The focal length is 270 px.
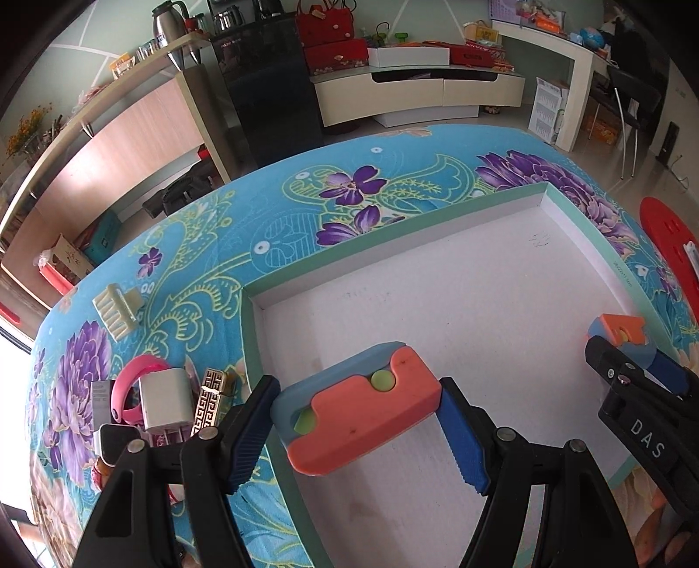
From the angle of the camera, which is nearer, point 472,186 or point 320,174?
point 472,186

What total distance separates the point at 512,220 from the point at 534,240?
0.03m

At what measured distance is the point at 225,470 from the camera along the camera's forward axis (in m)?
0.06

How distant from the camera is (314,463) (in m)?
0.09

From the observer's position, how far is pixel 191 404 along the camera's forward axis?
15.8 cm

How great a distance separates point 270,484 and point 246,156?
145.9cm

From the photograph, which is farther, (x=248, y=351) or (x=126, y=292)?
(x=126, y=292)

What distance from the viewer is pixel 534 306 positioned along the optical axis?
166mm

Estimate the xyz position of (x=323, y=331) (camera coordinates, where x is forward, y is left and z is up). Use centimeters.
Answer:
(18.2, 2.1, -1.6)

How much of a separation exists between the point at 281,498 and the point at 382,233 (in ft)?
0.63

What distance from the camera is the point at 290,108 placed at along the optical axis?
859mm

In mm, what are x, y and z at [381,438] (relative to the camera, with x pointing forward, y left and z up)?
(99, -11, -52)

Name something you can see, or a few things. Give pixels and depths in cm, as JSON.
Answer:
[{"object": "shallow white cardboard box", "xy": [437, 280], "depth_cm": 18.8}]

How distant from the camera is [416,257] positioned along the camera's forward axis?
200 millimetres

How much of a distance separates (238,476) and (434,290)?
164mm

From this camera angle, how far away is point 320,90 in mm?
845

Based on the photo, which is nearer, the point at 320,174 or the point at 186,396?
the point at 186,396

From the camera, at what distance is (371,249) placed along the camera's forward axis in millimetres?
191
